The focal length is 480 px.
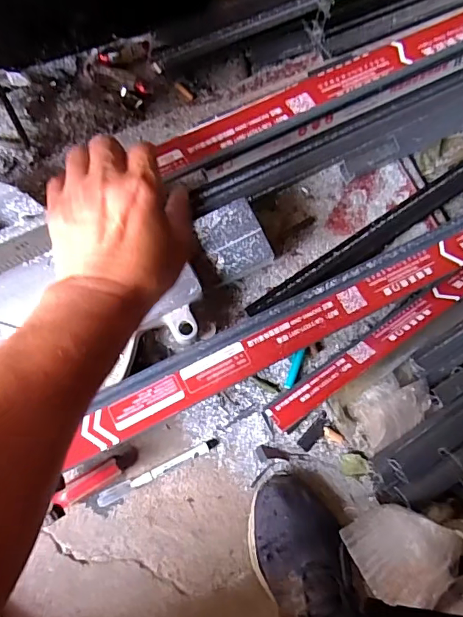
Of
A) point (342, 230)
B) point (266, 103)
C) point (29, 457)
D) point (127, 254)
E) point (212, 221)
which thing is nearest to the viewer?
point (29, 457)

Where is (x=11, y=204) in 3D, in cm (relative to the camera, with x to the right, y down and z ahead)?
(-22.8, -10.8, 49.9)

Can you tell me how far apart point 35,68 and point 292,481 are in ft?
2.03

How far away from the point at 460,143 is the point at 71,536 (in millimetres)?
726

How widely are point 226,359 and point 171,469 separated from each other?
0.18 m

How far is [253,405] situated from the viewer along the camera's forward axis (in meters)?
0.60

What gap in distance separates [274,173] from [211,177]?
0.08m

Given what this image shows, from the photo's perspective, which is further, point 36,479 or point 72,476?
point 72,476

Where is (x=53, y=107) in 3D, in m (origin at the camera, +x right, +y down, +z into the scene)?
(-0.221, -0.250, 0.596)

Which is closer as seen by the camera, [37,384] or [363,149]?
[37,384]

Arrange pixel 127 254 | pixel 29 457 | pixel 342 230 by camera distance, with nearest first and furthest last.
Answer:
pixel 29 457
pixel 127 254
pixel 342 230

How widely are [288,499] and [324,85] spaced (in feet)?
1.49

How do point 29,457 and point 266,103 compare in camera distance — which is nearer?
point 29,457

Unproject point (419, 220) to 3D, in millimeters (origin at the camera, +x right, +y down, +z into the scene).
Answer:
(244, -114, 624)

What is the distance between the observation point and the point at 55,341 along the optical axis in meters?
0.28

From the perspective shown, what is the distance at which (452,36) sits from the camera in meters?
0.52

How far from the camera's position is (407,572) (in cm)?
51.3

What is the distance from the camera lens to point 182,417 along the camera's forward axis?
0.59m

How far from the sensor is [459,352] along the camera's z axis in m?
0.63

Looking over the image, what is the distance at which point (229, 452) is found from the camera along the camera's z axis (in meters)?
0.59

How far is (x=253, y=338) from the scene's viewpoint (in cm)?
50.4

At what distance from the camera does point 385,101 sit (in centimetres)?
63.4

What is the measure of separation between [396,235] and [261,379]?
255mm
